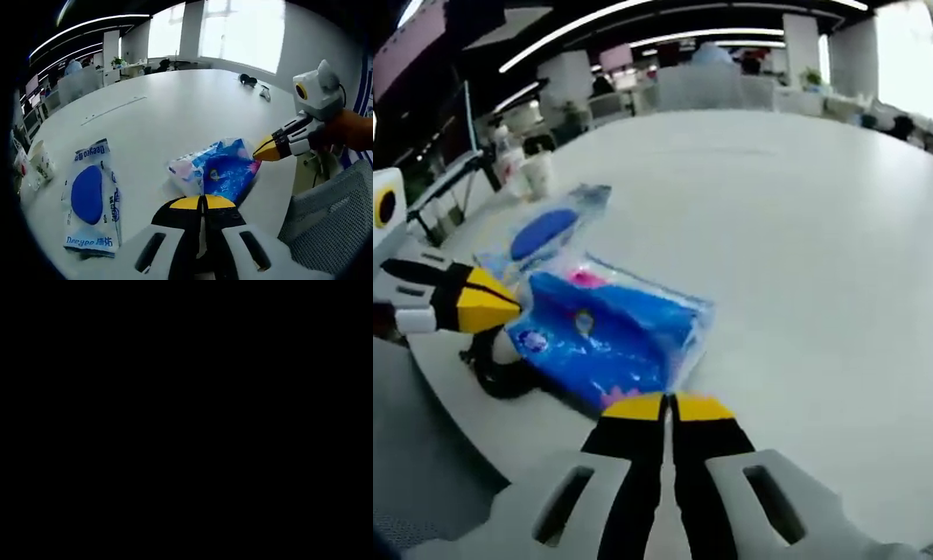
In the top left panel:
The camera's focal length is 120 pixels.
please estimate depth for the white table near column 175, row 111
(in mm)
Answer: 368 millimetres
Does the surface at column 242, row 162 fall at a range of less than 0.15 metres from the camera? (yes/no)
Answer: no
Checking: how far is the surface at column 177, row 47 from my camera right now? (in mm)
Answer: 2516 millimetres
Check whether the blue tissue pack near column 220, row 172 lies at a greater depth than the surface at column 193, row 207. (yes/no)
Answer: yes
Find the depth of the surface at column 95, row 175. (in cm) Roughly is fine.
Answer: 16 centimetres
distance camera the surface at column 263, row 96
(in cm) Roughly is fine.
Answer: 65 centimetres
